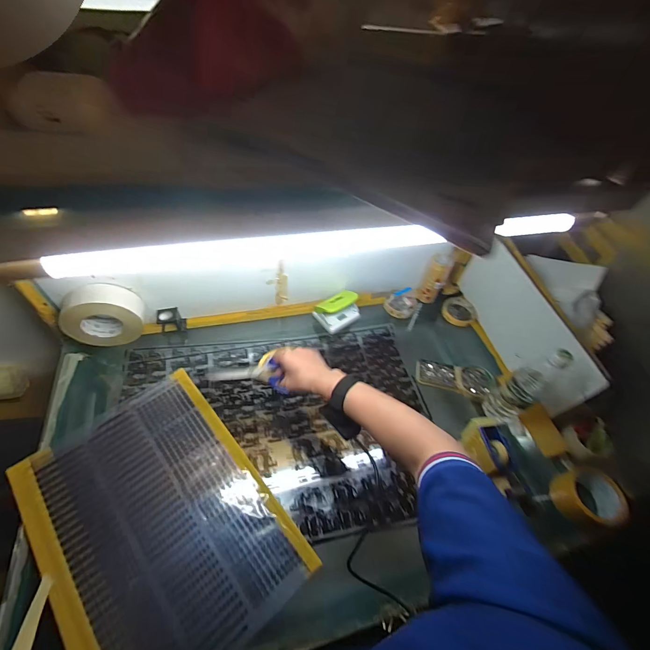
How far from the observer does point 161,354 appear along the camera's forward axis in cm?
75.5

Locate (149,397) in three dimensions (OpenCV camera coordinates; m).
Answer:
(-0.364, 0.150, 0.689)

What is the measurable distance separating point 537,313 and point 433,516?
54.5cm

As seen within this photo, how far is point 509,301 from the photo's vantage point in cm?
77.9

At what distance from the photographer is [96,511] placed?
560mm

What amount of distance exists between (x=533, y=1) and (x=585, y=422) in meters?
0.690

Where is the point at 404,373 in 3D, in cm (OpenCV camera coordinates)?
(18.7, 11.4, 78.1)

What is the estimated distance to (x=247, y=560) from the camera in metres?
0.536

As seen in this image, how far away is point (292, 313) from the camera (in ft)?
2.866

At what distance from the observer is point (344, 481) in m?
0.623

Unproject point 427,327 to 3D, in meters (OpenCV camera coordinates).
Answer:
(0.329, 0.008, 1.070)

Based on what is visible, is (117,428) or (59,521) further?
(117,428)

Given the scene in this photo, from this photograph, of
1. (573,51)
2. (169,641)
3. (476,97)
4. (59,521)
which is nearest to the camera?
(573,51)

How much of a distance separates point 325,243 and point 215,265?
1.330ft

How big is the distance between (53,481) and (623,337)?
121.4 centimetres

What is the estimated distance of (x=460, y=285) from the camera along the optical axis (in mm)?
965

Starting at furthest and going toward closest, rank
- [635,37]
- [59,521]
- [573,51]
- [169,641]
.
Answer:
[59,521] > [169,641] > [573,51] > [635,37]

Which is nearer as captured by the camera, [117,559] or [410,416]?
[410,416]

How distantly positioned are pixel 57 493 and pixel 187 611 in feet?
0.981

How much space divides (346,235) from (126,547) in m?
0.931

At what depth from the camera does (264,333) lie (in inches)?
35.77

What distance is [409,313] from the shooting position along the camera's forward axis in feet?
2.916
